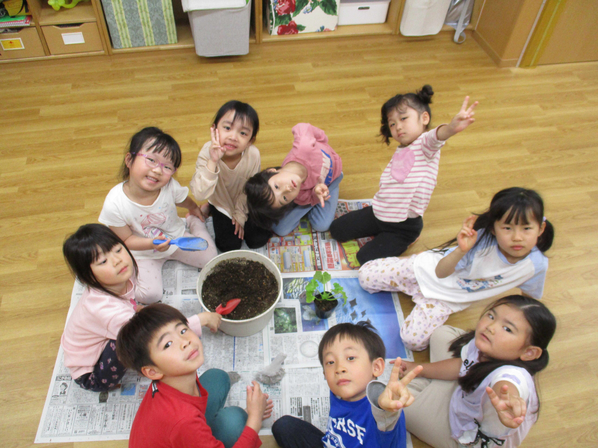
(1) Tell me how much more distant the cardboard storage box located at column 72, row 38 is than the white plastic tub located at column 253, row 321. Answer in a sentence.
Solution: It's 1.02 m deeper.
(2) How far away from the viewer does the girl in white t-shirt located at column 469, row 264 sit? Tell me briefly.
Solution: Roughly 1.74 m from the viewpoint.
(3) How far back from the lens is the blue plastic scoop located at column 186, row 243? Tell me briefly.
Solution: Depth: 1.79 m.
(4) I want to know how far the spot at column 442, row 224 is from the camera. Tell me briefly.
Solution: Estimated at 2.18 m.
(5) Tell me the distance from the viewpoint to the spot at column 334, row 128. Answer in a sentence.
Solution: I'd say 2.55 m.
